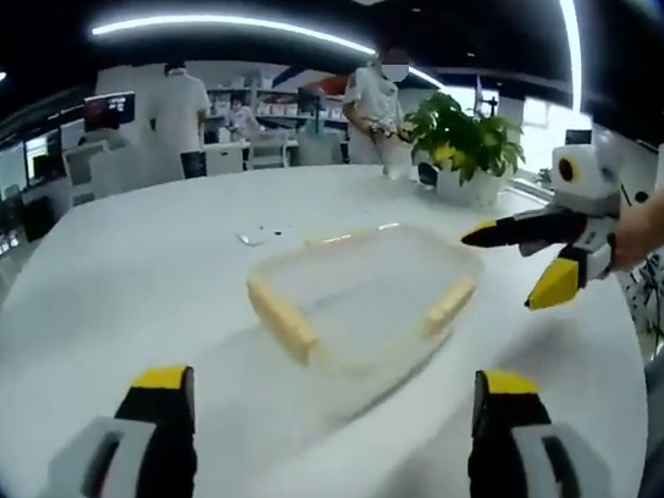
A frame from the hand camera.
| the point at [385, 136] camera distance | 131.5 centimeters |
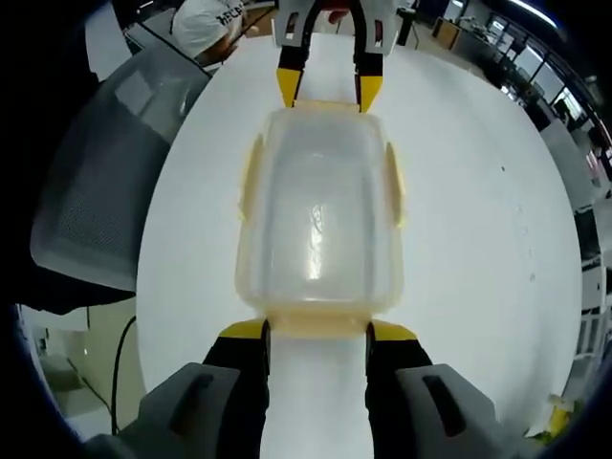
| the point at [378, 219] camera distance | 18.9 centimeters |
